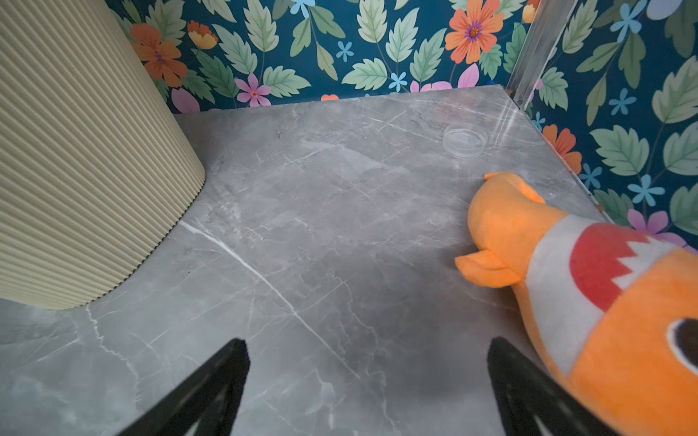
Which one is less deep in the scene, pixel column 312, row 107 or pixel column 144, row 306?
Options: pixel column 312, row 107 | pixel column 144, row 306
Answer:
pixel column 144, row 306
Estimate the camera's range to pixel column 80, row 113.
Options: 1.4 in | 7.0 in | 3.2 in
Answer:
7.0 in
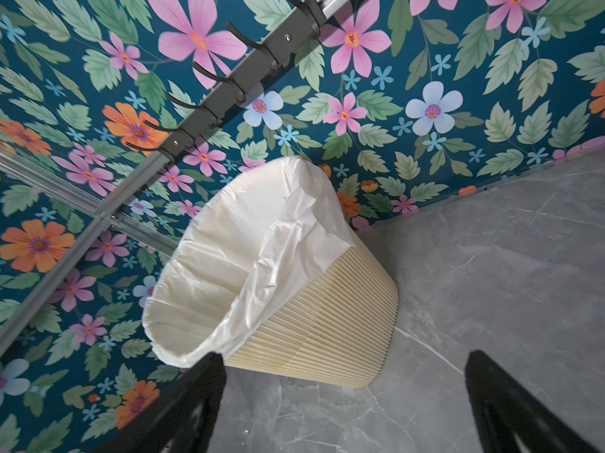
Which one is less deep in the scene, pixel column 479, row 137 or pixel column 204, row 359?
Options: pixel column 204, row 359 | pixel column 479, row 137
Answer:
pixel column 204, row 359
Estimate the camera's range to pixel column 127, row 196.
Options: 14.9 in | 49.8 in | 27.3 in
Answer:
27.3 in
